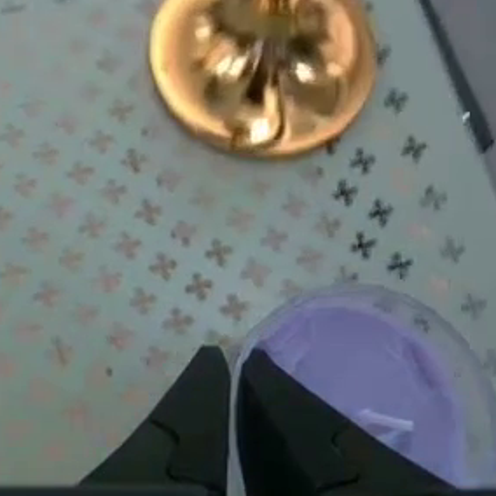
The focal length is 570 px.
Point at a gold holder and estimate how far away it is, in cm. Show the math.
Position in the image: (264, 56)
Edge pixels: (151, 57), (376, 57)
Apparent size = 376 − 151 = 225 px
Real size ≈ 6.4 cm
Depth = focal length × real size ÷ apparent size = 570 × 6.4 ÷ 225 = 16.2 cm
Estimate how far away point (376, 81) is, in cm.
16.6
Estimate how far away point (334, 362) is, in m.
0.15
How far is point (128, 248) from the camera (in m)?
0.14
